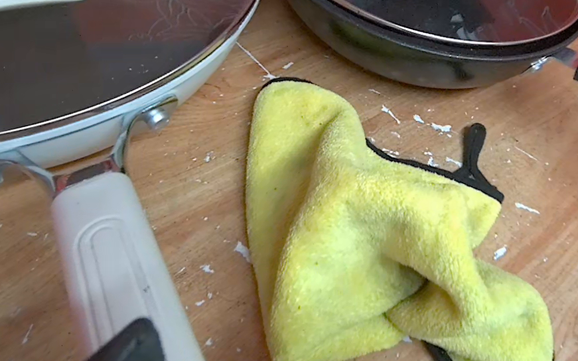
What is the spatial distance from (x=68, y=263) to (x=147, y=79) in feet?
0.324

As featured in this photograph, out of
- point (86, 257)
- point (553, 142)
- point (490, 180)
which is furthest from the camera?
point (553, 142)

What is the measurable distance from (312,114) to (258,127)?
3.9cm

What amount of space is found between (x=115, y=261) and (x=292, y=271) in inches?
3.08

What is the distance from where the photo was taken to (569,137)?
1.170 ft

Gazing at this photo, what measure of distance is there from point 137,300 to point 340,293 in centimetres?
9.8

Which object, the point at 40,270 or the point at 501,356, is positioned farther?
the point at 40,270

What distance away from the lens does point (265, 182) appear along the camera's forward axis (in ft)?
0.979

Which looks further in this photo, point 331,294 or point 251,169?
point 251,169

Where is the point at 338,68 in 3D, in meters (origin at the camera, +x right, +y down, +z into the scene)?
(0.044, -0.092, 0.385)

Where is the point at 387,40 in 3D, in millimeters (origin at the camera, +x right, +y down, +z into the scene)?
(67, -89, 287)

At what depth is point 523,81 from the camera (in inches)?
15.33

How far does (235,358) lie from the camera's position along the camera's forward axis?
0.267m

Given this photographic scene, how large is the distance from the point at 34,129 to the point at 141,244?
8.4cm

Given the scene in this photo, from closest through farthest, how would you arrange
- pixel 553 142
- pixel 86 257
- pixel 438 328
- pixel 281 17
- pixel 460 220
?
1. pixel 86 257
2. pixel 460 220
3. pixel 438 328
4. pixel 553 142
5. pixel 281 17

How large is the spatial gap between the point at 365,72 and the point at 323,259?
0.207 m

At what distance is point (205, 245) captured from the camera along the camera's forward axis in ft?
0.980

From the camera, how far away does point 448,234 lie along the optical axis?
0.200 m

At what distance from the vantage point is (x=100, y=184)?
205mm

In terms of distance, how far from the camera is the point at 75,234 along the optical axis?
0.625 feet

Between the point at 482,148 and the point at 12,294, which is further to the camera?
the point at 482,148

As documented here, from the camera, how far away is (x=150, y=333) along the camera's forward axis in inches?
4.22

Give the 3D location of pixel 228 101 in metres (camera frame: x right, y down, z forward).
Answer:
(-0.045, -0.059, 0.361)
